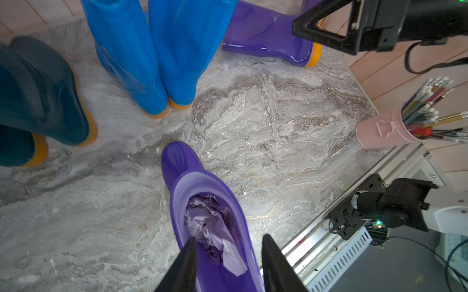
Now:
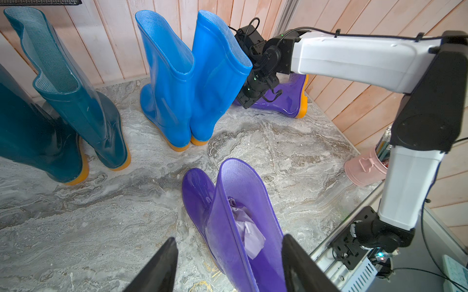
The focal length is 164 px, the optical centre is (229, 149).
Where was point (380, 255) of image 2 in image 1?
[378, 223]
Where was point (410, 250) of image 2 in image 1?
hidden
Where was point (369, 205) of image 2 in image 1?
[377, 172]
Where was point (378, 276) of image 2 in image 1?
[372, 243]
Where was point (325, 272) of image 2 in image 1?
[319, 243]
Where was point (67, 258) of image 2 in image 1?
[44, 245]
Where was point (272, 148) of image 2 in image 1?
[271, 109]
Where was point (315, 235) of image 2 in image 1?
[312, 207]
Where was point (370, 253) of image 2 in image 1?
[368, 223]
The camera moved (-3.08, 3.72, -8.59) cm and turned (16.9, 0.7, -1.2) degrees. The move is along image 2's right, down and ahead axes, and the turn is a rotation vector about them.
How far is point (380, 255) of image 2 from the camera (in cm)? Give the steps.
Match in image 1: (378, 223)
Lens distortion: small, but non-square pixels can throw off triangulation
Depth by eye: about 44.5 cm
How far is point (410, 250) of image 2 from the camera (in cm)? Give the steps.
Match in image 1: hidden, so can't triangulate
Depth by eye: about 47.5 cm
